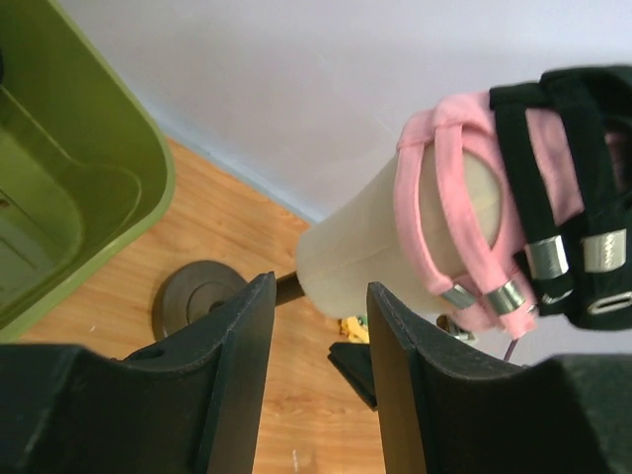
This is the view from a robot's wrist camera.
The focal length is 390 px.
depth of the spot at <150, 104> 55.0 cm
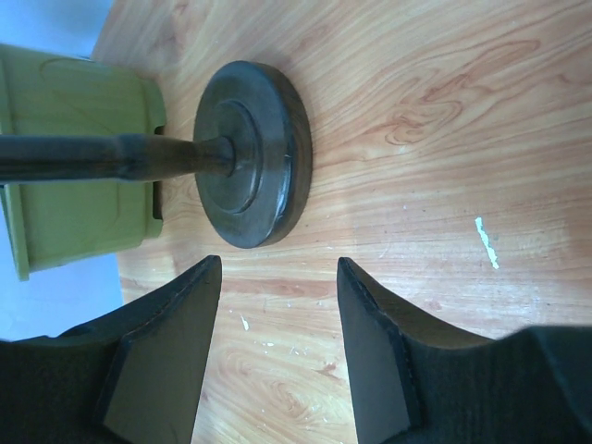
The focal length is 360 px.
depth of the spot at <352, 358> 11.5 cm
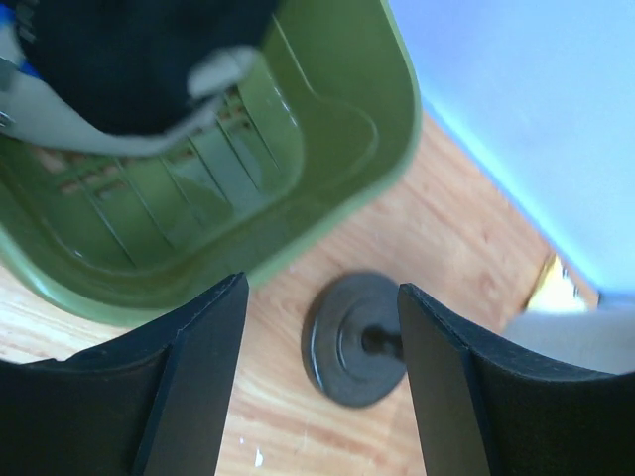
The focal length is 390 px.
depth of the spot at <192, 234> 34.0 cm
